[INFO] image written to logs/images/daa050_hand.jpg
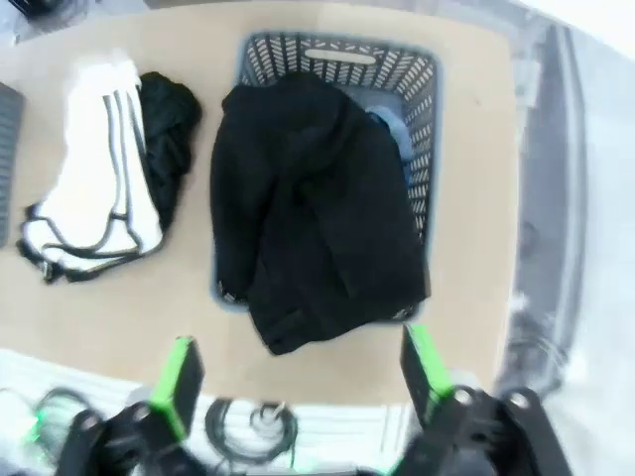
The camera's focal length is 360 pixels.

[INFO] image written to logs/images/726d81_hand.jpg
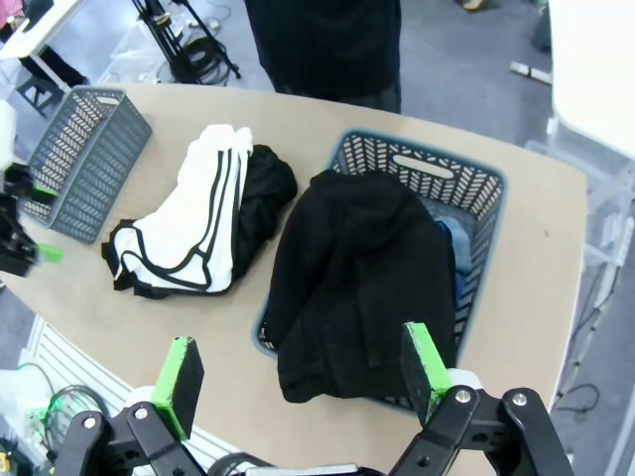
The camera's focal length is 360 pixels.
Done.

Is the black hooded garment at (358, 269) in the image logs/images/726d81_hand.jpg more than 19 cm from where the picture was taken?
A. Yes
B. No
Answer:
A. Yes
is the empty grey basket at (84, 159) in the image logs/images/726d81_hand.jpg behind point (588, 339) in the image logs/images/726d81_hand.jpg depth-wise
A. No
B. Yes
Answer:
A. No
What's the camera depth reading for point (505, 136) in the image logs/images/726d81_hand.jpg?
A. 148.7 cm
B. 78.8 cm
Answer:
A. 148.7 cm
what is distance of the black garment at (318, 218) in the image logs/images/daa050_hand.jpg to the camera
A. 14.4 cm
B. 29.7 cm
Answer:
B. 29.7 cm
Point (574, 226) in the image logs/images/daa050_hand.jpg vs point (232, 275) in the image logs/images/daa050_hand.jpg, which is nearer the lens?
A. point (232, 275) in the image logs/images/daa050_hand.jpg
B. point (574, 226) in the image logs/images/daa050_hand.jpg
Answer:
A. point (232, 275) in the image logs/images/daa050_hand.jpg
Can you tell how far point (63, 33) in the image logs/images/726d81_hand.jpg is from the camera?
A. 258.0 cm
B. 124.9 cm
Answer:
A. 258.0 cm
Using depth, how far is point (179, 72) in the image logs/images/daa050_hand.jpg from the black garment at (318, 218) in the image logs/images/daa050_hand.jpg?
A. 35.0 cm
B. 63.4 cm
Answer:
A. 35.0 cm
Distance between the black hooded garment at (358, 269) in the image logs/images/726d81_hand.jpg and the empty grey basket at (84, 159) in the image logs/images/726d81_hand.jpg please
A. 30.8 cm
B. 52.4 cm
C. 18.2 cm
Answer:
B. 52.4 cm
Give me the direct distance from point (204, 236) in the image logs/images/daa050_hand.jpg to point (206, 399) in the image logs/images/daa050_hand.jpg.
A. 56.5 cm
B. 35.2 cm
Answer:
B. 35.2 cm
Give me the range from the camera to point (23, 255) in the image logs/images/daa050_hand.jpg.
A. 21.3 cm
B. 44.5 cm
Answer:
B. 44.5 cm
